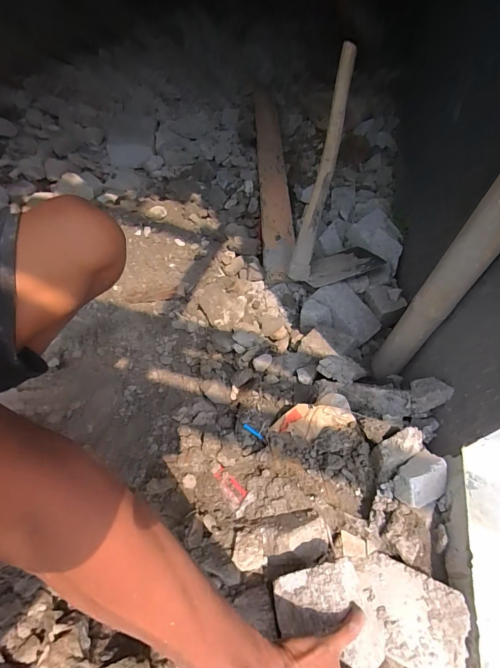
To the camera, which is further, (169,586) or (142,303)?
(142,303)

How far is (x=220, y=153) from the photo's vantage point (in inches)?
62.38

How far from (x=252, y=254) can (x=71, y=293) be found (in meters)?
0.895

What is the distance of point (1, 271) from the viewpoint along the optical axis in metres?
0.332

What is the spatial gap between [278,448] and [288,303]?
49.6 cm

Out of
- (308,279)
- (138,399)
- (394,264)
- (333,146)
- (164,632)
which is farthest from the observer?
(394,264)

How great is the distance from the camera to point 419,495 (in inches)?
20.56

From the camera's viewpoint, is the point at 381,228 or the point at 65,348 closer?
the point at 65,348

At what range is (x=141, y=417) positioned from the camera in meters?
0.666

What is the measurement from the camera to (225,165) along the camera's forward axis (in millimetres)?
1579

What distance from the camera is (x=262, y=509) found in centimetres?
52.4

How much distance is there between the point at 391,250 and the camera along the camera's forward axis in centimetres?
114.4

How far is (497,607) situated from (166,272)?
0.997 metres

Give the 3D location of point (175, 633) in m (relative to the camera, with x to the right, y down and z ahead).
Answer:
(-0.050, 0.202, 0.232)

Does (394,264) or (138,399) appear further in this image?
(394,264)

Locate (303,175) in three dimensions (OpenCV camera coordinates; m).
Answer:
(0.258, -0.760, 1.634)

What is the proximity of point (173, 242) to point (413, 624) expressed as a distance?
1.072m

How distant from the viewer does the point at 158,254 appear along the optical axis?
1099 millimetres

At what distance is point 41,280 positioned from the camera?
35.6cm

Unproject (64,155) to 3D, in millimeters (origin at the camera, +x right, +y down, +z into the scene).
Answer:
(-774, -745, 1424)

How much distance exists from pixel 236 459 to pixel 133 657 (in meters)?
0.276

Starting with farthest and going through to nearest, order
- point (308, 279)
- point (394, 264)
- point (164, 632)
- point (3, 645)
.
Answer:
1. point (394, 264)
2. point (308, 279)
3. point (3, 645)
4. point (164, 632)

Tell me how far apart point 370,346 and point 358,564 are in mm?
646
